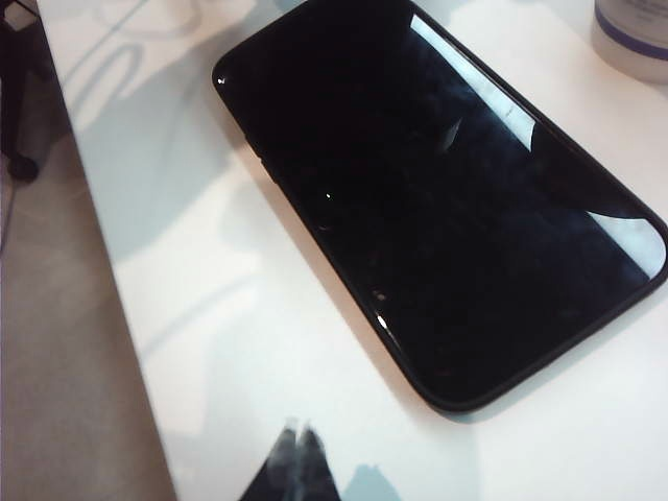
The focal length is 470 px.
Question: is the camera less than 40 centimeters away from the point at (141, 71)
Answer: yes

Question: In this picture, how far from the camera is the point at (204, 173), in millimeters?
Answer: ~189 millimeters

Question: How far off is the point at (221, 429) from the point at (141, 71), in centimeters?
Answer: ~17 centimeters

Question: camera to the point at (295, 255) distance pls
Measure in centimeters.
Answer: ~16 centimeters

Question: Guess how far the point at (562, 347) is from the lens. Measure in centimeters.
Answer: ~13 centimeters

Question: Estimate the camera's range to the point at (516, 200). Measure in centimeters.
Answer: ~14 centimeters

